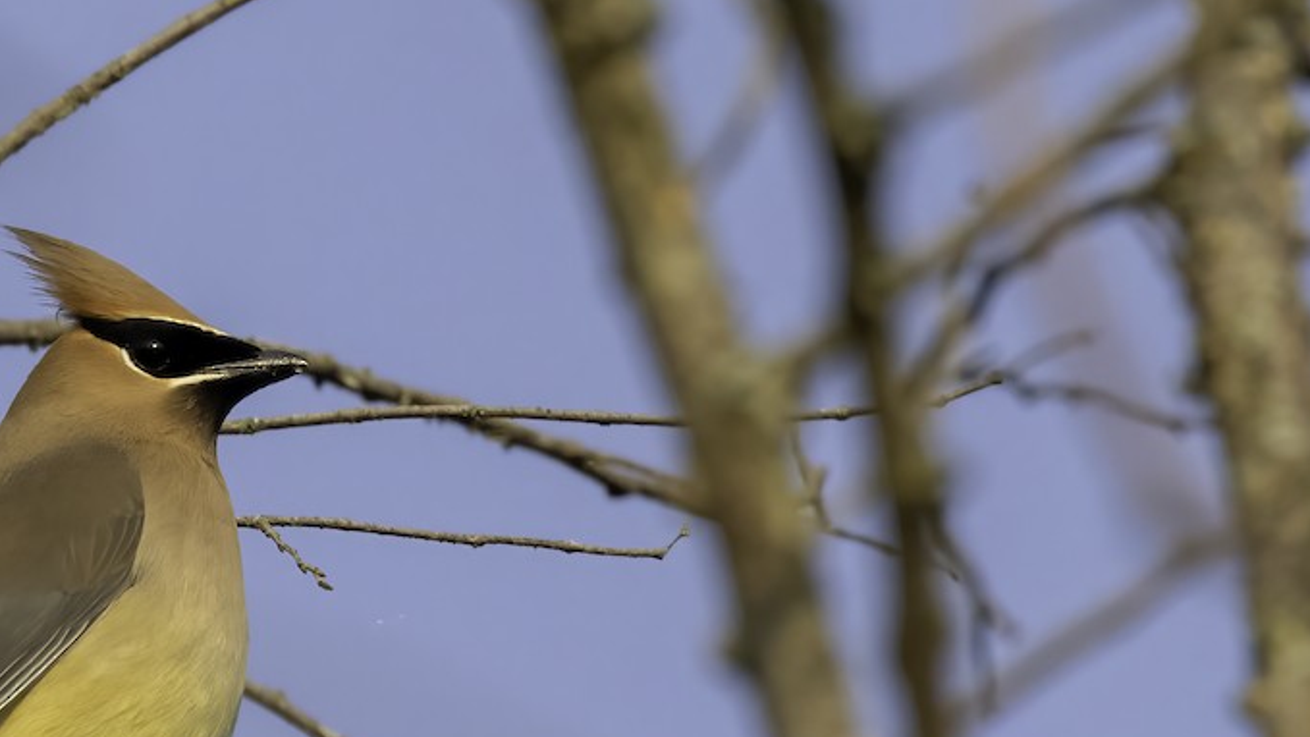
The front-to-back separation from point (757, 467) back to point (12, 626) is 14.5 in.
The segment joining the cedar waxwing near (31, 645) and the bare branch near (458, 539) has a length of 3.9 in.
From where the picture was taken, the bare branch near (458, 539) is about 26.3 in away.
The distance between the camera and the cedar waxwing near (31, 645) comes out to 29.0 in.
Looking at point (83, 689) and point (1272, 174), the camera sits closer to point (1272, 174).
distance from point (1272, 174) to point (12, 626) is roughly 13.8 in
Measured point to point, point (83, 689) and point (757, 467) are 14.8 in apart.
